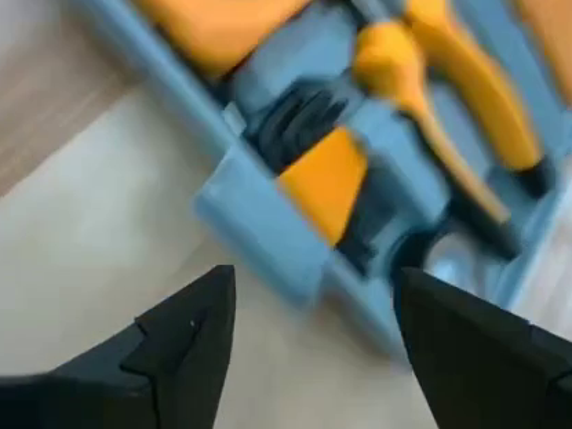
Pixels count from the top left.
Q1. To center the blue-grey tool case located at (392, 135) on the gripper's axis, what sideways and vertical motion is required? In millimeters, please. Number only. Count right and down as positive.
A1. [26, -27]

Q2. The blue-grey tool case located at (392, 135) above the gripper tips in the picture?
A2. yes

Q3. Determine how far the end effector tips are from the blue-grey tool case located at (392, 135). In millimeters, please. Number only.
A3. 63

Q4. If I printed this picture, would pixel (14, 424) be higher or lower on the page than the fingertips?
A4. lower

